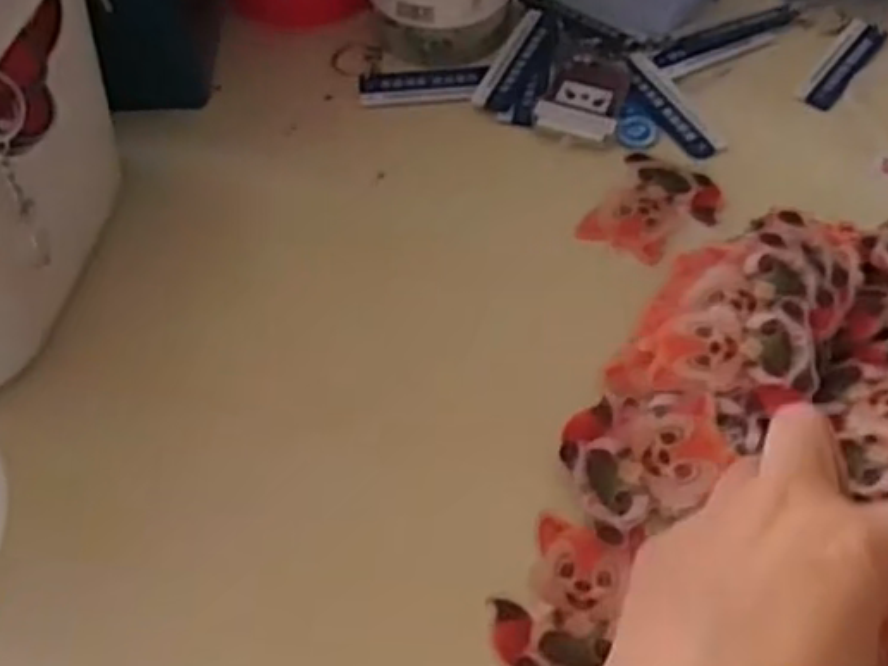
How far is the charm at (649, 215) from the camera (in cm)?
46.1
